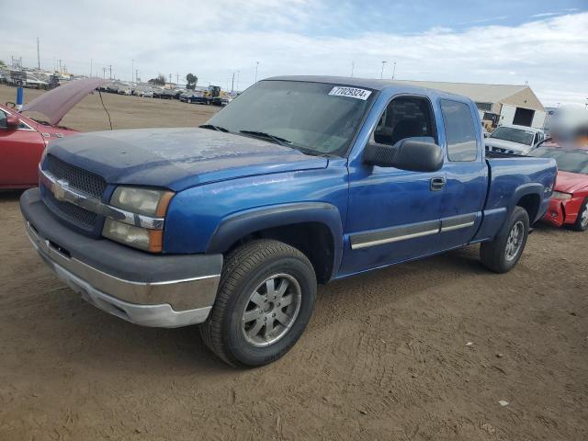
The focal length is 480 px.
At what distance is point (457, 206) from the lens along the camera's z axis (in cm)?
430

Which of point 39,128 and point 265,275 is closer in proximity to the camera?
point 265,275

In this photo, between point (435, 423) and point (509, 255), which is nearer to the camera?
point (435, 423)

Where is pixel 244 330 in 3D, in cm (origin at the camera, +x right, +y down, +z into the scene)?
(-31, 69, 302)

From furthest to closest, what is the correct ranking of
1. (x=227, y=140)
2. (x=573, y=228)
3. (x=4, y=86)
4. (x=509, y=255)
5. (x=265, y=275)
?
(x=4, y=86) → (x=573, y=228) → (x=509, y=255) → (x=227, y=140) → (x=265, y=275)

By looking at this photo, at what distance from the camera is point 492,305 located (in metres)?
4.63

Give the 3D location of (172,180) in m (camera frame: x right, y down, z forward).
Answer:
(-0.64, -0.21, 2.54)

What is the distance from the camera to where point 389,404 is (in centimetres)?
289

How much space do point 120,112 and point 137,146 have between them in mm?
28345

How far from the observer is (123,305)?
8.25 ft

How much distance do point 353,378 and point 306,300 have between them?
58 centimetres

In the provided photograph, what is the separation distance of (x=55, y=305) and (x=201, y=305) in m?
1.69

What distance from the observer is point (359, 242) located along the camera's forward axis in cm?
350

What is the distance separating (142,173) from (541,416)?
277cm

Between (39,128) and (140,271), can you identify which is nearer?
(140,271)

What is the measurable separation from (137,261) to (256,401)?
1.08 meters

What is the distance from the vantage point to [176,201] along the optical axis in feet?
8.22

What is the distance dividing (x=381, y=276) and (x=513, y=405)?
216 cm

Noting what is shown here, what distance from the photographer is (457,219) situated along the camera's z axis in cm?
436

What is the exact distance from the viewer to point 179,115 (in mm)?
33031

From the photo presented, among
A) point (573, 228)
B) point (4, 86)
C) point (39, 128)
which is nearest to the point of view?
point (39, 128)

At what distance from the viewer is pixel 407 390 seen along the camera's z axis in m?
3.06

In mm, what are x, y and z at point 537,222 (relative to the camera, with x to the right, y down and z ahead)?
(4436, 42, 8742)
